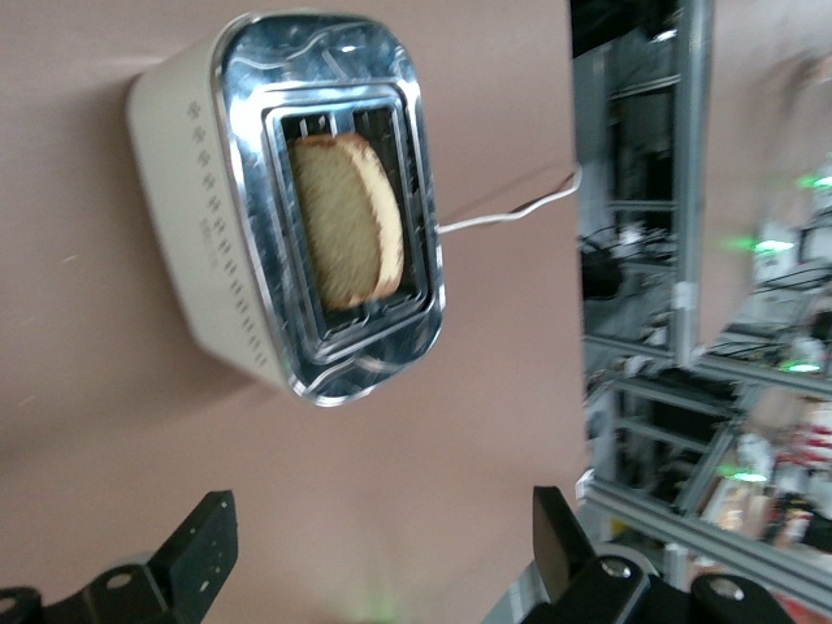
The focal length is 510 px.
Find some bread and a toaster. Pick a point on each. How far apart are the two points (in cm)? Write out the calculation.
Bread: pixel (346, 221), depth ≈ 29.9 cm
Toaster: pixel (248, 260), depth ≈ 29.3 cm
Gap across the image ≈ 6.1 cm
Depth gap = 29.9 - 29.3 = 0.6 cm
Distance = sqrt(gap across the image^2 + depth gap^2) = sqrt(6.1^2 + 0.6^2) = 6.1 cm
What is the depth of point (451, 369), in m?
0.711
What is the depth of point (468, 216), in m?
0.683
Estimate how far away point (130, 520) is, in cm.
43.7
